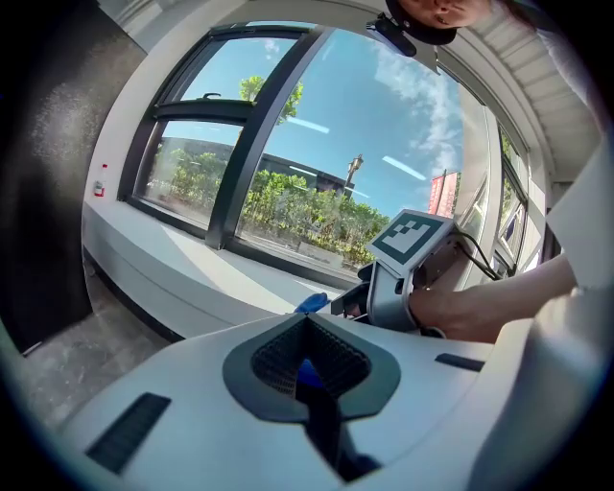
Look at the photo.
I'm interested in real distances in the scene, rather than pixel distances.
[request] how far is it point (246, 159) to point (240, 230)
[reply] Roughly 34.6 cm in a straight line.
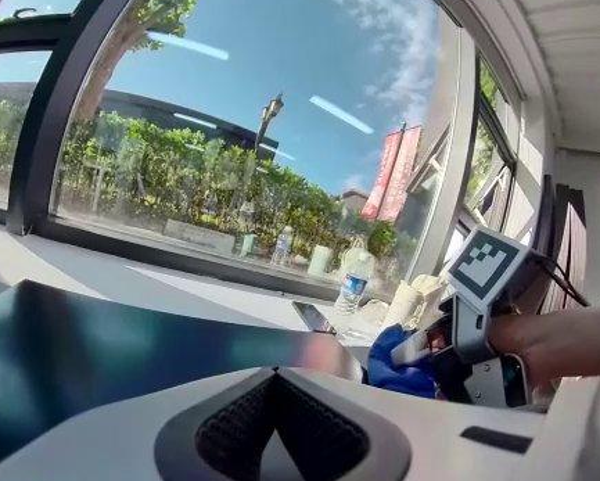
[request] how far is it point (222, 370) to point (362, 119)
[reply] Roughly 106.6 cm in a straight line.
